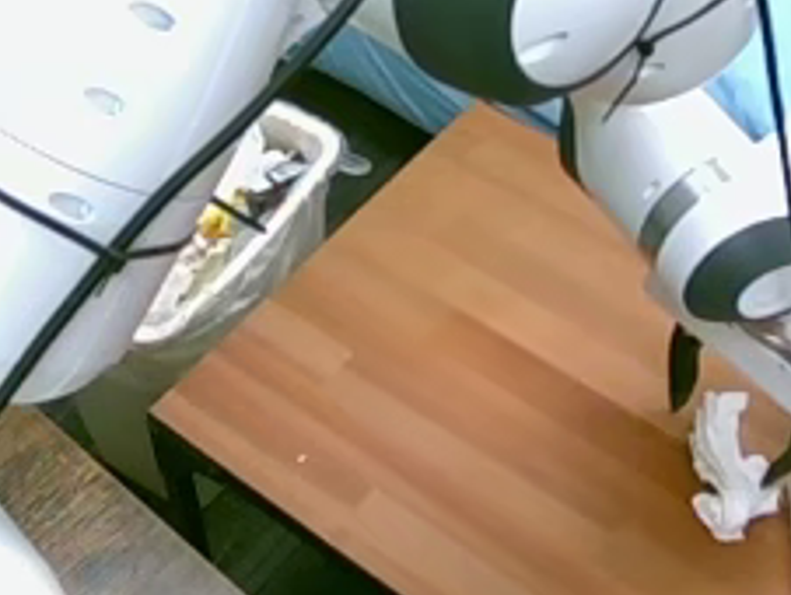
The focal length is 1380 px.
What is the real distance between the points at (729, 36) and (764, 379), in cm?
41.4
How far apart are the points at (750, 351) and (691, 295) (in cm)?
18.6
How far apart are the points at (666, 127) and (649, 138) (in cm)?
1.2
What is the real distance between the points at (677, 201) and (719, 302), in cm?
6.1
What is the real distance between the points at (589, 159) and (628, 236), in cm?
5.2
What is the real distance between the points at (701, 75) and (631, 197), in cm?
20.6
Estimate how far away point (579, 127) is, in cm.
82.2
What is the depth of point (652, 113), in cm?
81.1
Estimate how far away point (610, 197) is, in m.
0.82
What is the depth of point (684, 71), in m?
0.60
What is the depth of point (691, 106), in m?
0.82
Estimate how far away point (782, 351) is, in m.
0.92
